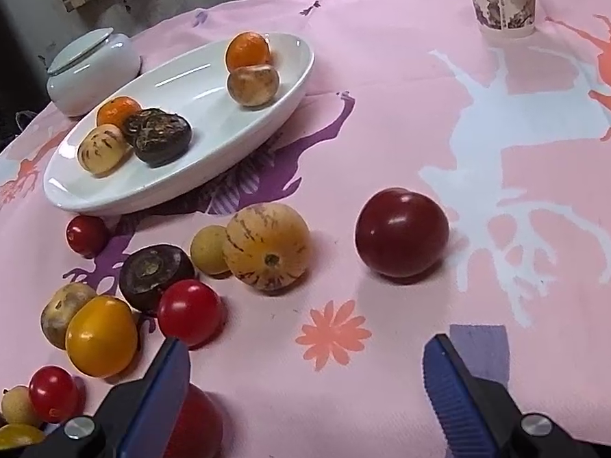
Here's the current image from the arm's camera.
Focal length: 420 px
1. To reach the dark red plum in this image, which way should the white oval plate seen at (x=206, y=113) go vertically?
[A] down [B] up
A
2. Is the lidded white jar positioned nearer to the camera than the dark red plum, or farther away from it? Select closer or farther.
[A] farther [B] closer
A
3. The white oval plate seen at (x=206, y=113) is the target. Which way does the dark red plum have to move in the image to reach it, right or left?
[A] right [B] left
B
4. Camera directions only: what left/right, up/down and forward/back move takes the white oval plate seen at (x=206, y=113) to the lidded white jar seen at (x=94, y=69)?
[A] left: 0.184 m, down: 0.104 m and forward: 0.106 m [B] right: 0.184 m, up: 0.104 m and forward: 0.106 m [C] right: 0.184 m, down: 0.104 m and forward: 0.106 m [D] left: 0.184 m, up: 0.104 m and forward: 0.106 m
D
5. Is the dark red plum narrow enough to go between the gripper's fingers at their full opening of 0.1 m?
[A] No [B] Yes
B
